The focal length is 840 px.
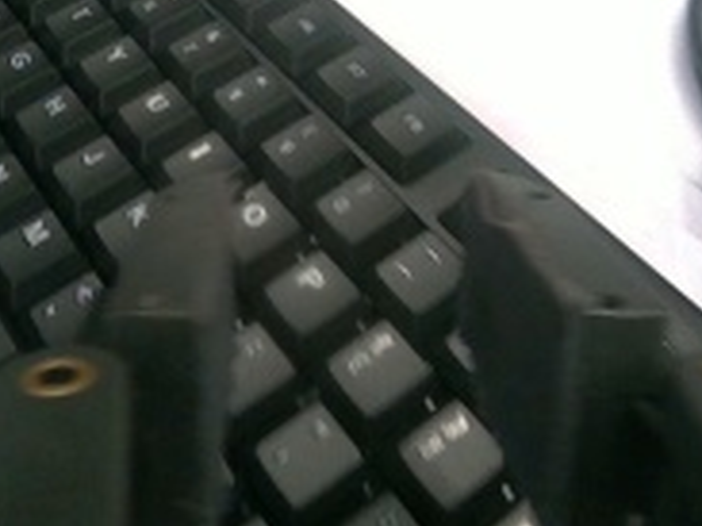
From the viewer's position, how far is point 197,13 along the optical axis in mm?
196

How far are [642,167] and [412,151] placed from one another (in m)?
0.063

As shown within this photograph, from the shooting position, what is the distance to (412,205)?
17.0 centimetres

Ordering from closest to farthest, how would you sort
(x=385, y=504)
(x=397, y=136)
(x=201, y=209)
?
1. (x=201, y=209)
2. (x=385, y=504)
3. (x=397, y=136)

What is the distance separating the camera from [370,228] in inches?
6.41

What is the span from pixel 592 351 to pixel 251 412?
80mm

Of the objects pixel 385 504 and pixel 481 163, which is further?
pixel 481 163

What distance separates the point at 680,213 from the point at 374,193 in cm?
7.5

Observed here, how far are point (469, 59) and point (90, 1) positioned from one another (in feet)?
0.324

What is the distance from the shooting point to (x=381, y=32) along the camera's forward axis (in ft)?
0.734

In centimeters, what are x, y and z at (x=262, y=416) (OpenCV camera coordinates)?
(-1.5, 2.6, 14.5)

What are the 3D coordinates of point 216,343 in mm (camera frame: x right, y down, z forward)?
(-13, 7, 78)

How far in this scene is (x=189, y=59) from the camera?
0.187 m

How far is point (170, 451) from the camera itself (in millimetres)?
76

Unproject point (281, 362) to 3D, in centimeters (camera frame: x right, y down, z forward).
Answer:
(-1.2, 1.7, 14.9)

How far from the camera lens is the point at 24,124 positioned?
0.581 ft

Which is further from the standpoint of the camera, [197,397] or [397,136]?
[397,136]

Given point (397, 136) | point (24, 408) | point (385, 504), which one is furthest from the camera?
point (397, 136)

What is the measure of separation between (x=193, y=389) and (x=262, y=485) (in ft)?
0.231

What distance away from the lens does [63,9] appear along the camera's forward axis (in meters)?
0.197

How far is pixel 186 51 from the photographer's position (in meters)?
0.188

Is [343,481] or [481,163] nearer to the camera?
[343,481]

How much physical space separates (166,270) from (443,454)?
0.075 metres
